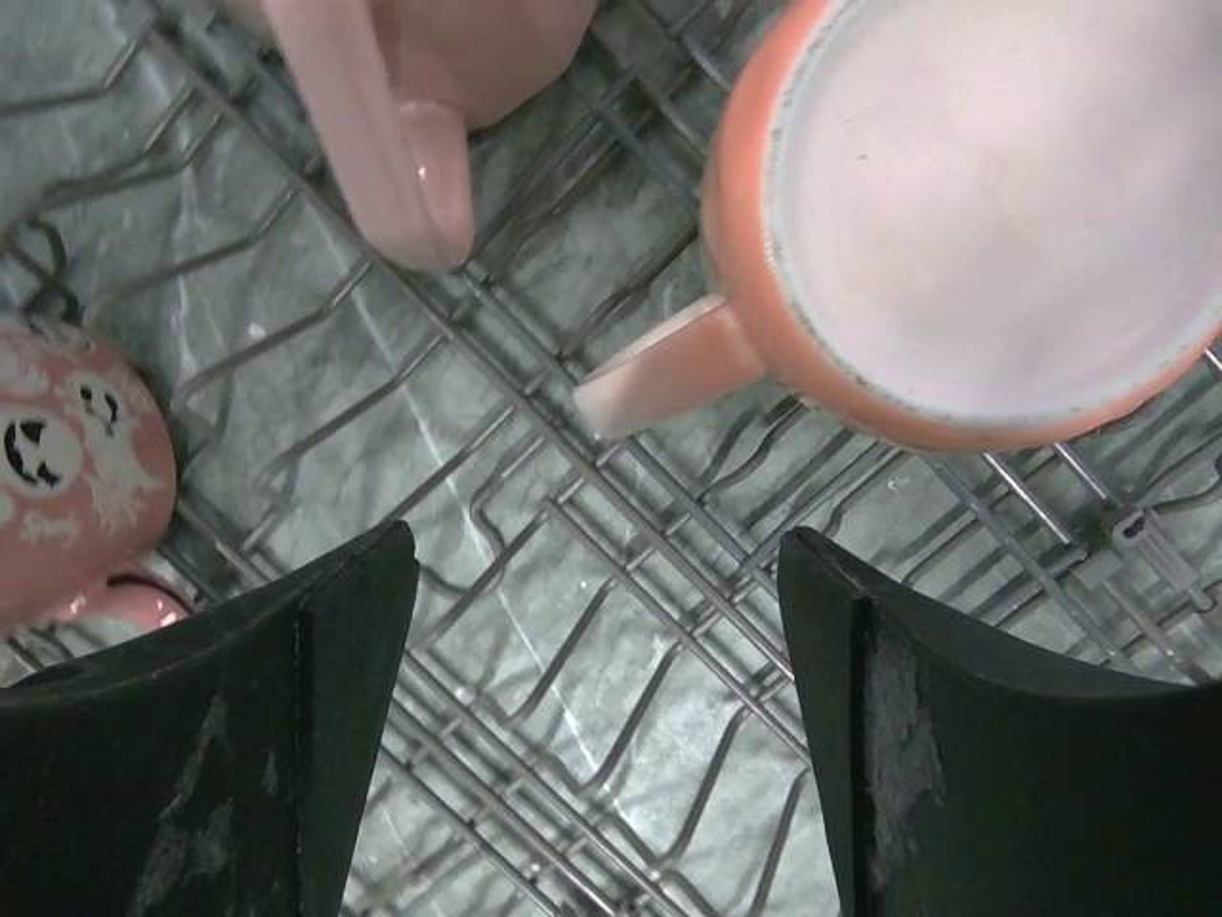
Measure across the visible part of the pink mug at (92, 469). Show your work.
Actual size ~ 7.9 cm
Edge pixels: (92, 339), (92, 616)
Size in the image = 616 - 339 = 277 px
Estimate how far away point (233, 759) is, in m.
0.075
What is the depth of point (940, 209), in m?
0.108
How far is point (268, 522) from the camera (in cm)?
23.5
